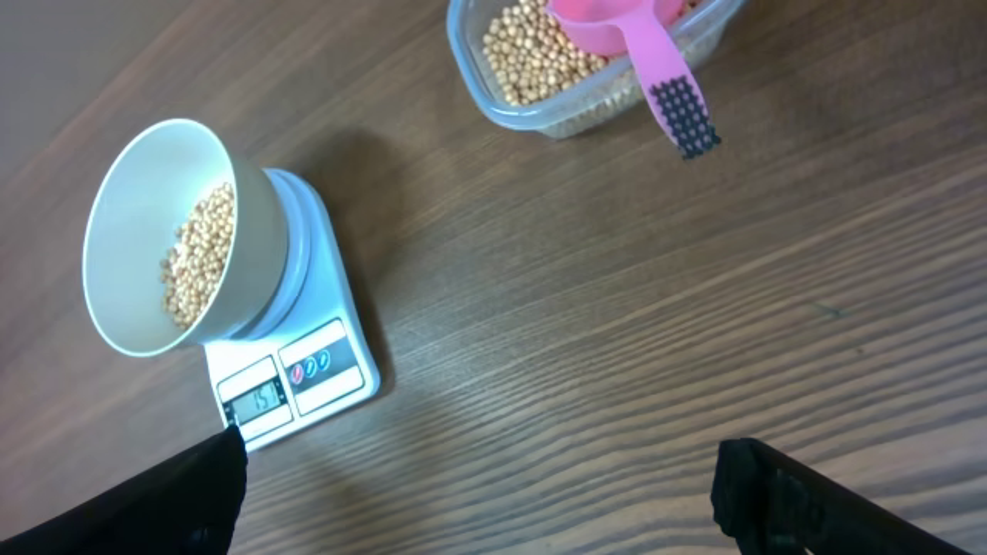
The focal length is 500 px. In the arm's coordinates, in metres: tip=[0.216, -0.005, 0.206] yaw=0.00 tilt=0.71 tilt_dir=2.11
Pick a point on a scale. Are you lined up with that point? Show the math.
Scale: pixel (293, 369)
Spot straight below the gripper: (638, 392)
Offset right in the picture ≈ -0.252 m
Offset up in the picture ≈ 0.010 m
Picture right, in the arm's axes = (cos(yaw), sin(yaw)) = (cos(0.00), sin(0.00)) = (1.000, 0.000)
Picture up, in the arm's axes = (-sin(yaw), cos(yaw)) = (0.000, 1.000)
Move = offset right × picture right + offset up × picture up = -0.252 × (1.000, 0.000) + 0.010 × (0.000, 1.000) = (-0.252, 0.010) m
New position = tip + move = (0.216, -0.005) + (-0.252, 0.010) = (-0.036, 0.005) m
Distance to move = √((-0.252)² + 0.010²) = 0.252 m
Lined up (within 0.02 m)? 0.252 ≥ 0.02, so no
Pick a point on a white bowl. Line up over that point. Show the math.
White bowl: pixel (176, 162)
Spot straight below the gripper: (638, 392)
Offset right in the picture ≈ -0.329 m
Offset up in the picture ≈ 0.166 m
Picture right, in the arm's axes = (cos(yaw), sin(yaw)) = (cos(0.00), sin(0.00)) = (1.000, 0.000)
Picture up, in the arm's axes = (-sin(yaw), cos(yaw)) = (0.000, 1.000)
Move = offset right × picture right + offset up × picture up = -0.329 × (1.000, 0.000) + 0.166 × (0.000, 1.000) = (-0.329, 0.166) m
New position = tip + move = (0.216, -0.005) + (-0.329, 0.166) = (-0.113, 0.161) m
Distance to move = √((-0.329)² + 0.166²) = 0.369 m
Lined up already (within 0.02 m)? 0.369 ≥ 0.02, so no
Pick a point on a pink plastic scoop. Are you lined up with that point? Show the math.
Pink plastic scoop: pixel (611, 28)
Spot straight below the gripper: (638, 392)
Offset right in the picture ≈ 0.004 m
Offset up in the picture ≈ 0.187 m
Picture right, in the arm's axes = (cos(yaw), sin(yaw)) = (cos(0.00), sin(0.00)) = (1.000, 0.000)
Picture up, in the arm's axes = (-sin(yaw), cos(yaw)) = (0.000, 1.000)
Move = offset right × picture right + offset up × picture up = 0.004 × (1.000, 0.000) + 0.187 × (0.000, 1.000) = (0.004, 0.187) m
New position = tip + move = (0.216, -0.005) + (0.004, 0.187) = (0.220, 0.182) m
Distance to move = √(0.004² + 0.187²) = 0.187 m
Lined up (within 0.02 m)? 0.187 ≥ 0.02, so no
